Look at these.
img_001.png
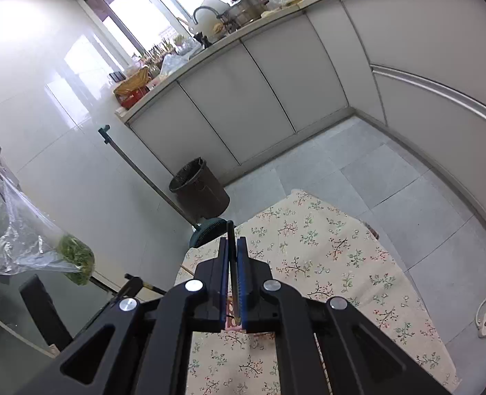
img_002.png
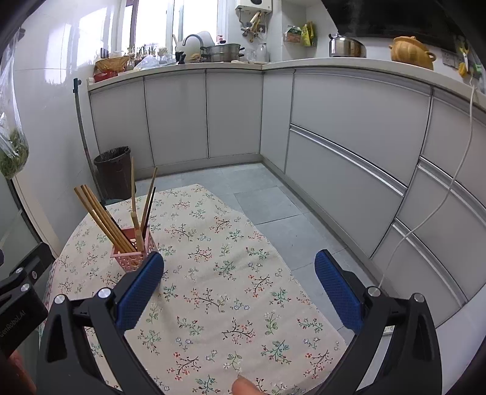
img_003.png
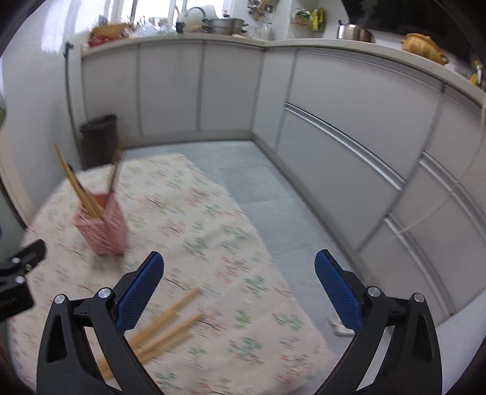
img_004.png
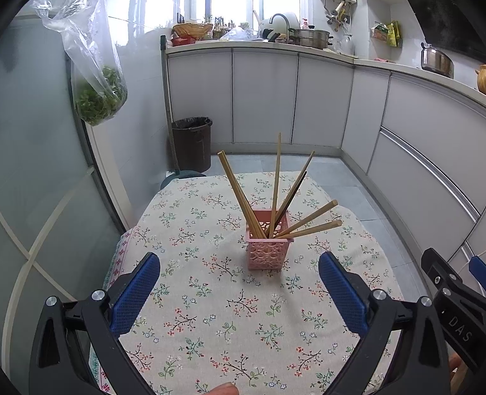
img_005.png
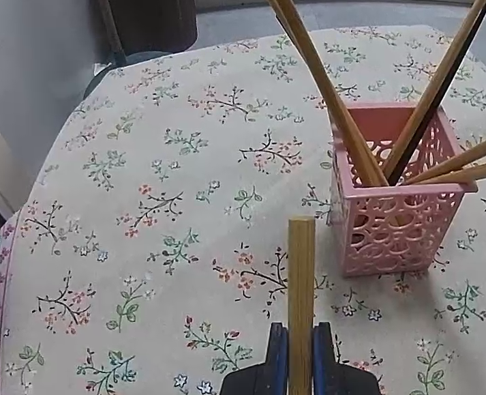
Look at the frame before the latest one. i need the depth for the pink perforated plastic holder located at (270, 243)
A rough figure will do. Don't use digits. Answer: three hundred twelve millimetres
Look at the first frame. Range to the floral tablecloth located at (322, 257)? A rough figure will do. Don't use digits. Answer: four hundred thirty-seven millimetres
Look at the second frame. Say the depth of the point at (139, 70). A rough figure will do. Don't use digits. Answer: eight hundred twenty-nine millimetres
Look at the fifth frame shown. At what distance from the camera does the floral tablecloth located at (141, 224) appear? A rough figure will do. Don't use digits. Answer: three hundred forty-six millimetres
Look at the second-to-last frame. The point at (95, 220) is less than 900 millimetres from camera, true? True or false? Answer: true
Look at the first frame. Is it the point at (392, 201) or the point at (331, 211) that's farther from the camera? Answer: the point at (392, 201)
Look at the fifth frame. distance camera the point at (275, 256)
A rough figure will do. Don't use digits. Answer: three hundred eleven millimetres
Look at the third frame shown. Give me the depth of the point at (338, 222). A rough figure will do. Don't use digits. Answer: six hundred eighty millimetres
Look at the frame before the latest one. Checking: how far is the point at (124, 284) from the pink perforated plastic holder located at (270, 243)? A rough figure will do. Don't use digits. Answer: two hundred sixty-two millimetres
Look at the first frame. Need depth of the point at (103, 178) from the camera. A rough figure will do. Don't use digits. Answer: seven hundred sixty-nine millimetres
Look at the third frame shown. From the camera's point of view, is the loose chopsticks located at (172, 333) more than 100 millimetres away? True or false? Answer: true
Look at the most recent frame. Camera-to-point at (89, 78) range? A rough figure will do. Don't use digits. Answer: nine hundred seventy-eight millimetres
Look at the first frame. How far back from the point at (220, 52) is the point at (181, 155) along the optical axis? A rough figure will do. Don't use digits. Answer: three hundred forty-five millimetres
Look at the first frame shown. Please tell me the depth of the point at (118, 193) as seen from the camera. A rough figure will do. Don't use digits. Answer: eight hundred twenty millimetres
